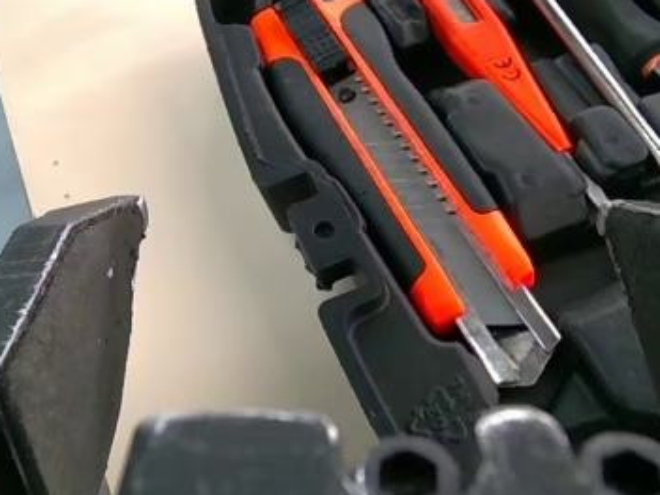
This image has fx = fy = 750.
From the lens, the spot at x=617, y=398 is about 16 cm away.
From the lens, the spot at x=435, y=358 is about 16 cm away.
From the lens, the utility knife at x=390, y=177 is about 19 cm away.
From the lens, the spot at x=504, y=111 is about 20 cm away.
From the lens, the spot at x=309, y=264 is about 18 cm away.
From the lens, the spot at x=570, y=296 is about 18 cm away.
